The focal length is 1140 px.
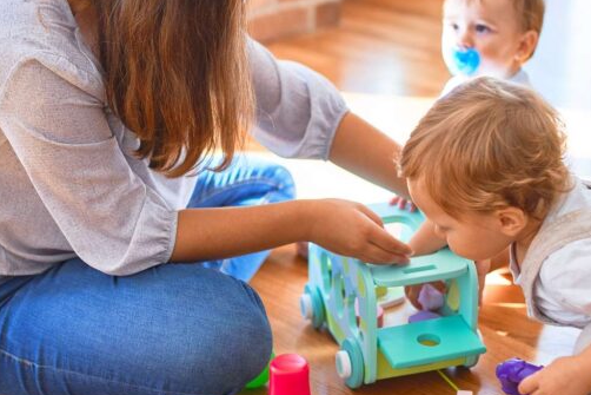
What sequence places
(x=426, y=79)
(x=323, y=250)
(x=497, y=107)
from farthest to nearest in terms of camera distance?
(x=426, y=79) → (x=323, y=250) → (x=497, y=107)

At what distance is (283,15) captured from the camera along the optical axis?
9.62 feet

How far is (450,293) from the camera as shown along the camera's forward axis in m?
1.51

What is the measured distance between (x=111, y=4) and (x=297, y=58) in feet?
5.12

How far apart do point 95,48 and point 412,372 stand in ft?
1.84

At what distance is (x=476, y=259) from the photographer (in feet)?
4.25

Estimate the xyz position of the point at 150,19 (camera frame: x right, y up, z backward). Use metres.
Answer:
(-0.15, 0.19, -1.20)

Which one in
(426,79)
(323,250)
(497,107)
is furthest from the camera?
(426,79)

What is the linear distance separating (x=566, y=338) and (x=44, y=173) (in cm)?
75

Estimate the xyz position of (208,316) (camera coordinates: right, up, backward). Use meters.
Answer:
(-0.10, -0.14, -1.33)

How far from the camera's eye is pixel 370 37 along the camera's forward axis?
2956 mm

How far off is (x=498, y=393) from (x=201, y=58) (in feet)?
1.88

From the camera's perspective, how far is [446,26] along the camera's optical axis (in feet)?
5.97

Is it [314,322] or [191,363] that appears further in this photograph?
[314,322]

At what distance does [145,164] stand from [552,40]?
1.72 meters

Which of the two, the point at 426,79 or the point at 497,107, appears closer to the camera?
the point at 497,107

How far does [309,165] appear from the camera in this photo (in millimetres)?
2129

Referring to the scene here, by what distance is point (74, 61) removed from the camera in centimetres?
124

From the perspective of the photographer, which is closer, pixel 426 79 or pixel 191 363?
pixel 191 363

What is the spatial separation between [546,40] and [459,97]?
175cm

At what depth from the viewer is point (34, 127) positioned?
1.24 metres

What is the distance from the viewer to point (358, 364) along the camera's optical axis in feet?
4.67

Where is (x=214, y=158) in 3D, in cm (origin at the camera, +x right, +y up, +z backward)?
(-14, 7, -193)
